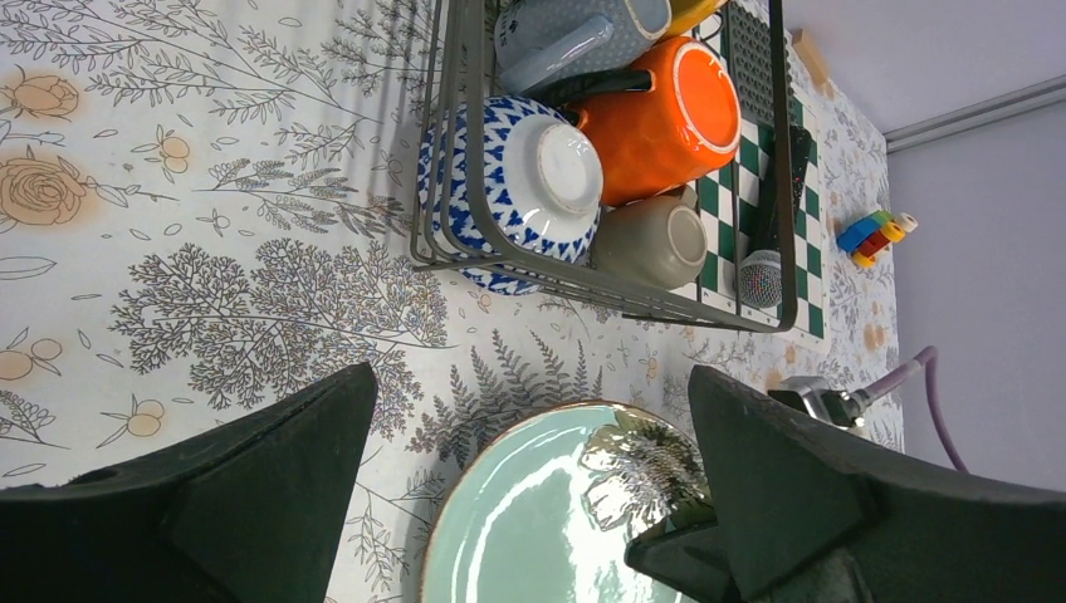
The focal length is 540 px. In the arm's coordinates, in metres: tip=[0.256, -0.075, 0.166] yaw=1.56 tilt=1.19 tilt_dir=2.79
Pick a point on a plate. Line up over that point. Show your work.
Plate: at (578, 480)
Where the gripper would land: (329, 391)
Offset right in the picture ≈ 0.153 m
Offset up in the picture ≈ -0.052 m
Picture right, in the arm's axes = (cos(yaw), sin(yaw)) = (cos(1.56), sin(1.56)) = (0.011, 1.000)
Picture up, in the arm's axes = (-sin(yaw), cos(yaw)) = (-1.000, 0.011)
Move = offset right × picture right + offset up × picture up = 0.153 × (0.011, 1.000) + (-0.052) × (-1.000, 0.011) = (0.054, 0.152) m
Target = tip + move = (0.256, -0.075) + (0.054, 0.152) = (0.310, 0.077) m
Length of the move = √(0.054² + 0.152²) = 0.161 m
Already lined up (within 0.02 m)? 0.161 ≥ 0.02, so no
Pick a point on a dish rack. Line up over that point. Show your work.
Dish rack: at (597, 285)
Where the gripper would land: (329, 391)
Offset right in the picture ≈ 0.082 m
Offset up in the picture ≈ 0.047 m
Picture right, in the arm's axes = (cos(yaw), sin(yaw)) = (cos(1.56), sin(1.56)) = (0.011, 1.000)
Picture up, in the arm's axes = (-sin(yaw), cos(yaw)) = (-1.000, 0.011)
Move = offset right × picture right + offset up × picture up = 0.082 × (0.011, 1.000) + 0.047 × (-1.000, 0.011) = (-0.046, 0.083) m
Target = tip + move = (0.256, -0.075) + (-0.046, 0.083) = (0.210, 0.008) m
Length of the move = √((-0.046)² + 0.083²) = 0.095 m
Already lined up (within 0.02 m)? 0.095 ≥ 0.02, so no
